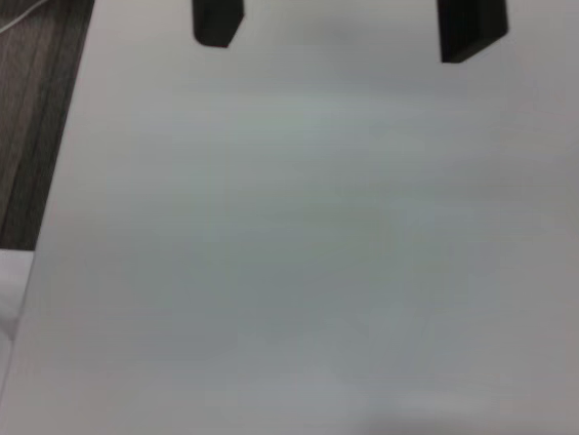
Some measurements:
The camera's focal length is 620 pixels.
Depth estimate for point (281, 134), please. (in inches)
It's 9.9 inches away.

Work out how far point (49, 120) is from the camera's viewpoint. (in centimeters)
Roughly 127.2 centimeters.

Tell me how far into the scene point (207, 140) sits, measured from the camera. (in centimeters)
25.4 centimeters from the camera.

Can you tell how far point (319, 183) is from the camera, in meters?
Maybe 0.242 meters.

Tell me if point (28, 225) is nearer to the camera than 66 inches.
Yes.

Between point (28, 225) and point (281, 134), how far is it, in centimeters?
105.6 centimeters or so.

